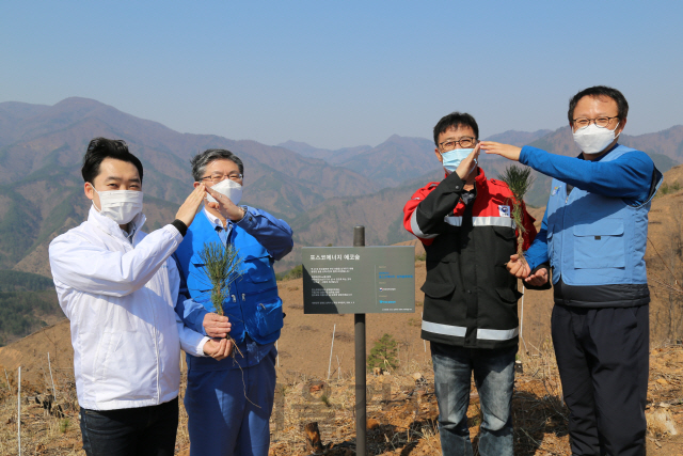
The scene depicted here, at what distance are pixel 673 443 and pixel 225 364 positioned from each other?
10.6ft

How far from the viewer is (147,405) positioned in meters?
2.17

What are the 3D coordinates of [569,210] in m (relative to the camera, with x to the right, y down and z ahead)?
(1.31, -0.10, 2.69)

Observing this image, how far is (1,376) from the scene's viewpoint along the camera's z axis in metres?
8.95

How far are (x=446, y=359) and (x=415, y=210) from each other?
91cm

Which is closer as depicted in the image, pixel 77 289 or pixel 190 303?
pixel 77 289

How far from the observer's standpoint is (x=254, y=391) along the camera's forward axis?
8.69 ft

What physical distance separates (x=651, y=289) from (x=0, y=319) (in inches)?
2313

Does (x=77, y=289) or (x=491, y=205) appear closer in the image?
(x=77, y=289)

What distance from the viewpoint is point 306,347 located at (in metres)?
13.2

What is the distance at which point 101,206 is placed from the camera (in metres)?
2.27

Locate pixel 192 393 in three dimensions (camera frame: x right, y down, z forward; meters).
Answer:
(-0.82, 0.92, 2.59)

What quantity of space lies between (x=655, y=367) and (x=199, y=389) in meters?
5.03

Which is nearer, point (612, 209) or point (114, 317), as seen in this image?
point (114, 317)

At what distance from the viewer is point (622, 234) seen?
249 cm

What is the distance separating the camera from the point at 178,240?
7.32 ft

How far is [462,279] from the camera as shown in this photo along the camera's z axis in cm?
277

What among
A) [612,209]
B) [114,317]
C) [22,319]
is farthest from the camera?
[22,319]

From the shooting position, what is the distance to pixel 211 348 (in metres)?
2.38

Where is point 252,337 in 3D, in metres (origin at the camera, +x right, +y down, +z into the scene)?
(-0.50, 0.61, 2.61)

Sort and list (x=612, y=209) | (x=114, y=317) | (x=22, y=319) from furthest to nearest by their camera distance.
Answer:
(x=22, y=319), (x=612, y=209), (x=114, y=317)

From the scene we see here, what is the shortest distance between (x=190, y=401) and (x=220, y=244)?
89 centimetres

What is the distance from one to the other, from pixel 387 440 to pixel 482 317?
186cm
